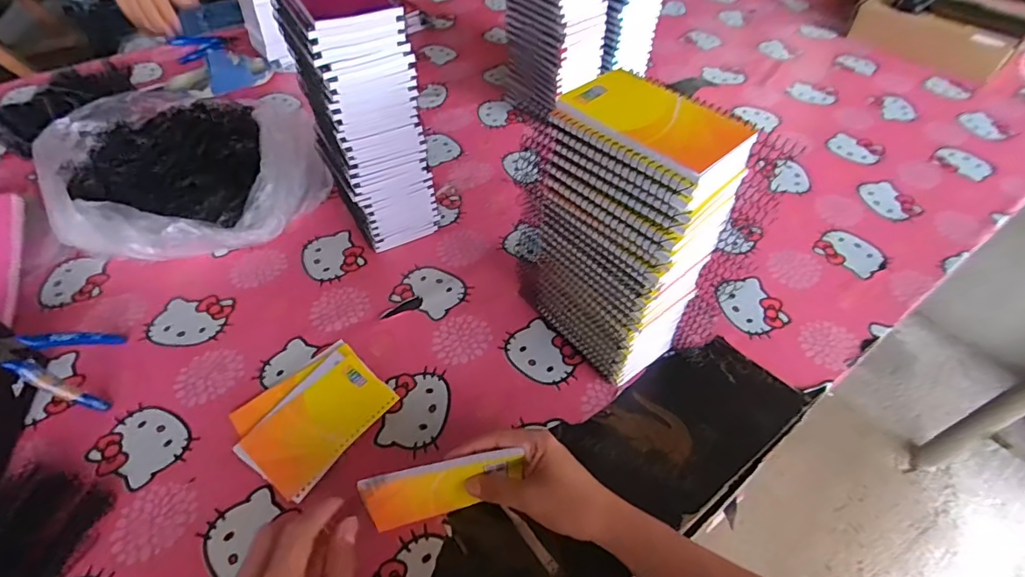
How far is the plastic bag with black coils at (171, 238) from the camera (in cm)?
69.6
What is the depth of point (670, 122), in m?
0.37
